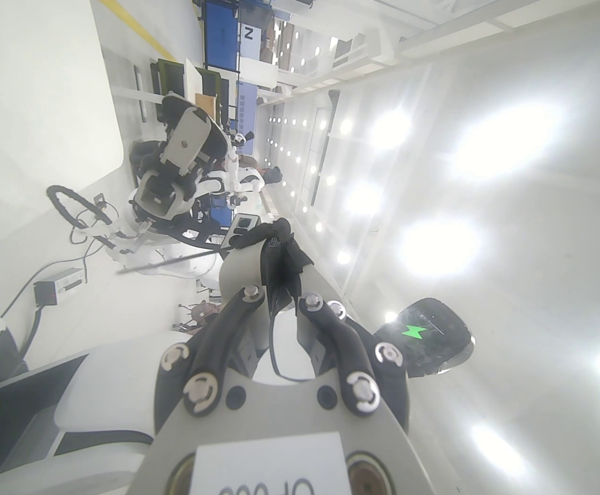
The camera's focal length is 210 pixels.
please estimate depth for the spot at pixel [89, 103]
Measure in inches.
approximately 16.2 inches
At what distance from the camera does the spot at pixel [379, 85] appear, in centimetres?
approximately 471.2 centimetres
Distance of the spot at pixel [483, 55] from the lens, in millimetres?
approximately 3425 millimetres
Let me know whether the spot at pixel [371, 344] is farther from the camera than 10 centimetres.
no
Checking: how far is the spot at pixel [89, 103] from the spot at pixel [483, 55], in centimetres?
approximately 514.9 centimetres
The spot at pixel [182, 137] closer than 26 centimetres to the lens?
yes
